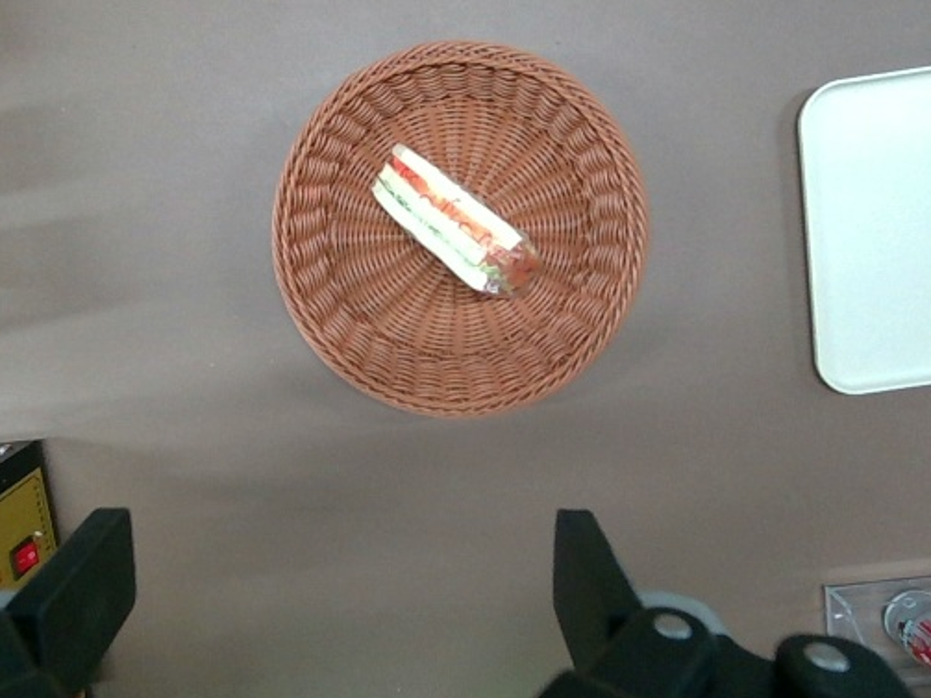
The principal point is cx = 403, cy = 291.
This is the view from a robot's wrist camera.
Starting at the gripper's fingertips, how far do you go along each camera axis (x right, y down, z forward) to get to the sandwich? Answer in cm as x, y, z. (4.8, -10.0, 35.5)
